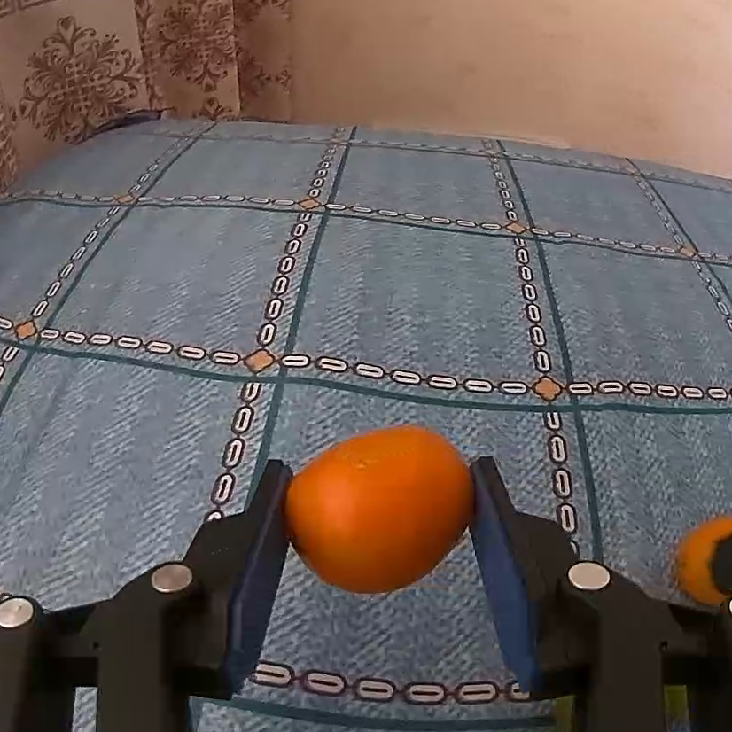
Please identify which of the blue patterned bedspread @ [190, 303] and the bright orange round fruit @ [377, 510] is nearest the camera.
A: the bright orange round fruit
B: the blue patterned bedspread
A
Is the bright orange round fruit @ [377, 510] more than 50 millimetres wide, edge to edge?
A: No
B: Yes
A
